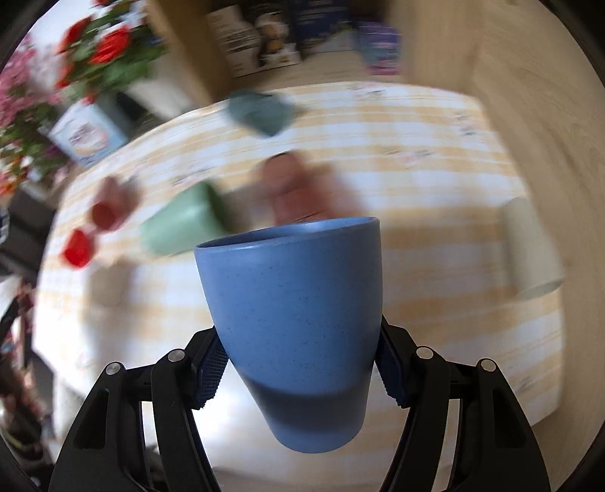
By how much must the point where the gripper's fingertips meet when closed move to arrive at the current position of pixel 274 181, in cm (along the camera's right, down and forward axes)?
(-2.4, -10.4, 8.7)

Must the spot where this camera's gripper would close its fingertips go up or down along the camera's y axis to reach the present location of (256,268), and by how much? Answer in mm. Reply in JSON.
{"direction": "up", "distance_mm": 32}

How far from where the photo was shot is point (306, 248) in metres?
0.06

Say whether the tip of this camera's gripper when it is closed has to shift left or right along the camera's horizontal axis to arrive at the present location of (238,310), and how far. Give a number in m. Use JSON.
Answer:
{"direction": "left", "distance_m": 0.020}

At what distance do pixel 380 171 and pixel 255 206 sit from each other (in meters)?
0.16

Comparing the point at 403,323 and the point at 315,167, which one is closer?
the point at 403,323

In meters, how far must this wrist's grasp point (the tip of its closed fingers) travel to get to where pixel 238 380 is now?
0.14

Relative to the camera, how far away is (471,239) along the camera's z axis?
215 mm

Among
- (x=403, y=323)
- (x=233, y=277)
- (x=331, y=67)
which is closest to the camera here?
(x=233, y=277)

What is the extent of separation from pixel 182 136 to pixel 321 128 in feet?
0.92

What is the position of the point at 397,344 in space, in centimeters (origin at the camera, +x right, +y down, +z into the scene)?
(3.9, 3.6, 8.1)

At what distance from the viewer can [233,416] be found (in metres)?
0.20

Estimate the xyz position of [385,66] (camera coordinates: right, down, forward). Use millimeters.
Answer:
(193, -413, 371)

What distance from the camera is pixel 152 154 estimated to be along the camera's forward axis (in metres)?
0.40

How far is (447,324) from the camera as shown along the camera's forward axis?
7.53 inches

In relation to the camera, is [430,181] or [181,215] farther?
[430,181]

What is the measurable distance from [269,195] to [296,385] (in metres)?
0.18

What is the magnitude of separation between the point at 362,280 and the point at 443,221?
21.9 centimetres

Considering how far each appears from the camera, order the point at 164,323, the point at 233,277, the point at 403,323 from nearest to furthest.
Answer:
the point at 233,277
the point at 403,323
the point at 164,323

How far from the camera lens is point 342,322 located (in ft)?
0.23

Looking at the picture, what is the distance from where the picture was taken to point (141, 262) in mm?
292

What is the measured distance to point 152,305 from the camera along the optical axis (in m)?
0.26

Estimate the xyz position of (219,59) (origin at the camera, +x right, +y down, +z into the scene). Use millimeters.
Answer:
(-189, -461, 396)

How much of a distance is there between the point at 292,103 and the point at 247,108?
0.10 m

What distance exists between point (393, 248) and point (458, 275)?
8.1 cm

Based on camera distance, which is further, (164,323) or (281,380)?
(164,323)

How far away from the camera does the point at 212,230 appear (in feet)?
0.73
